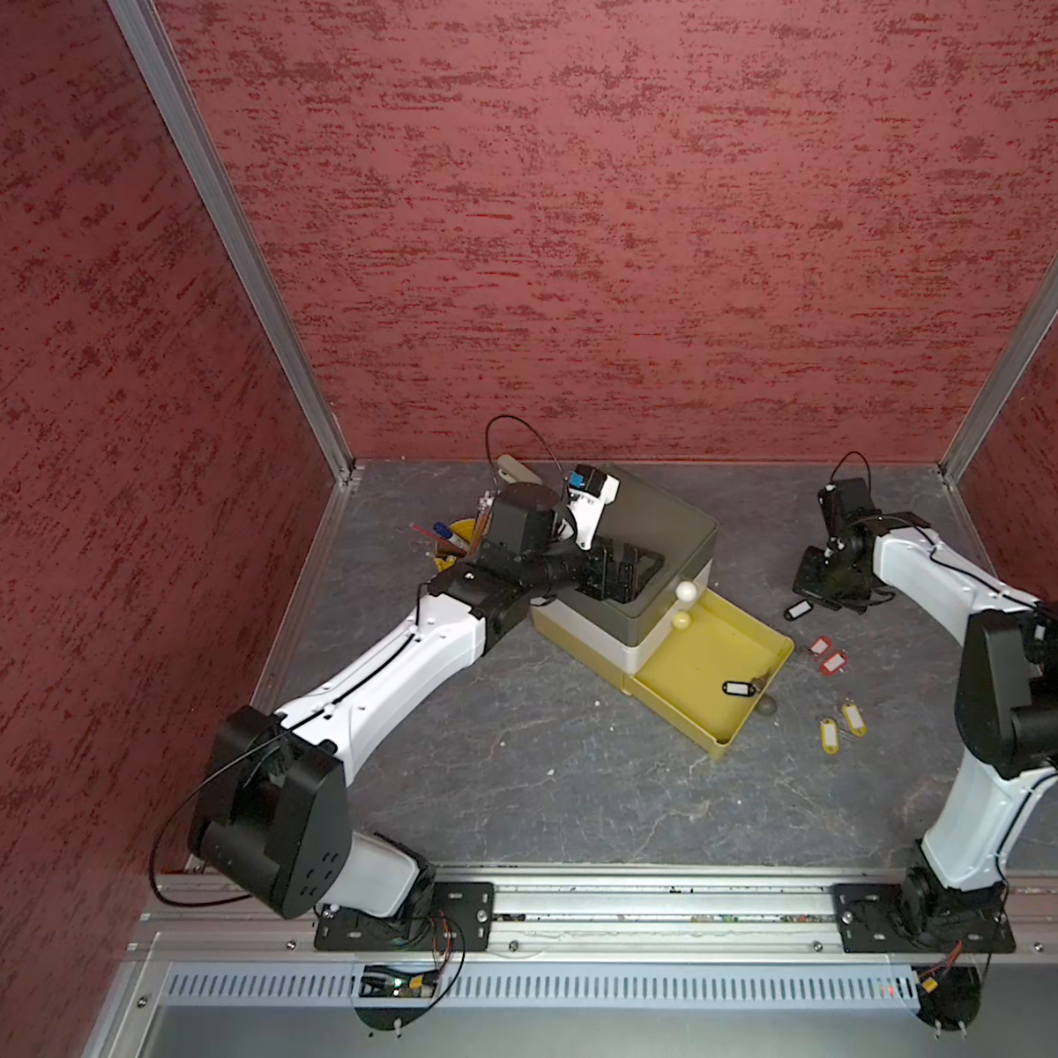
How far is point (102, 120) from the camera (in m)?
0.691
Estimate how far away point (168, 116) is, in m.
0.780
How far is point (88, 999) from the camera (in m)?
0.682
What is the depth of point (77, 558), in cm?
66.1
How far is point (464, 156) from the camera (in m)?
0.835
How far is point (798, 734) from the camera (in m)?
0.902
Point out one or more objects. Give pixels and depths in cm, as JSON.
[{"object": "olive three-drawer desk organizer", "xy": [615, 638], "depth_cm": 82.8}, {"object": "white middle drawer", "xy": [584, 625], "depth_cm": 84.7}, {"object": "aluminium front rail frame", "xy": [562, 939], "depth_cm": 74.4}, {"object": "beige eraser", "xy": [509, 468], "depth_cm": 118.4}]
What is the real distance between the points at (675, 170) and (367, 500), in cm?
76.2
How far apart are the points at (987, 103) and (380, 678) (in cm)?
95.3
